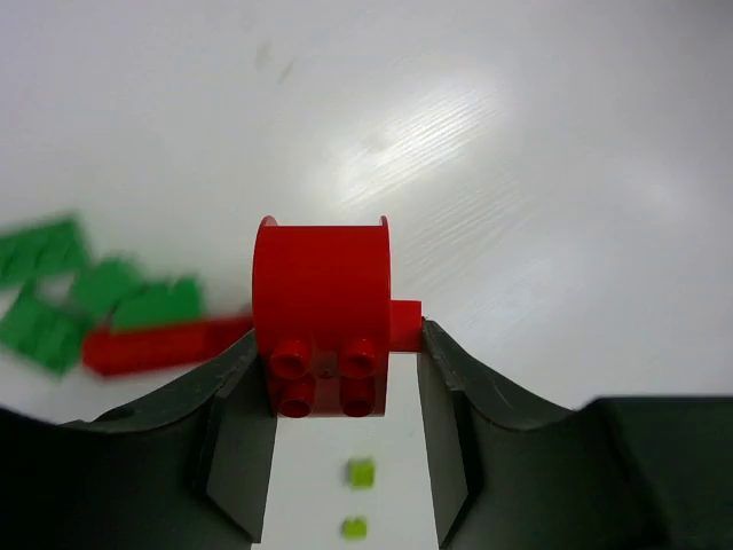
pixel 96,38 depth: 25.9 cm
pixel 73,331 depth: 24.8 cm
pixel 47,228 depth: 25.6 cm
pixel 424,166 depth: 31.6 cm
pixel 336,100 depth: 29.7 cm
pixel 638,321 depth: 37.3 cm
